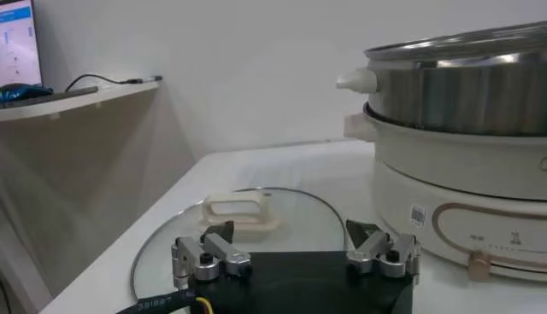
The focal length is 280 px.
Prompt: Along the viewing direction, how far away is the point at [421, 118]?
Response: roughly 26.0 centimeters

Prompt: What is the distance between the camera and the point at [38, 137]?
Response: roughly 84.3 centimeters

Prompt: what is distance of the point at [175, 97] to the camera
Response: roughly 73.1 centimeters

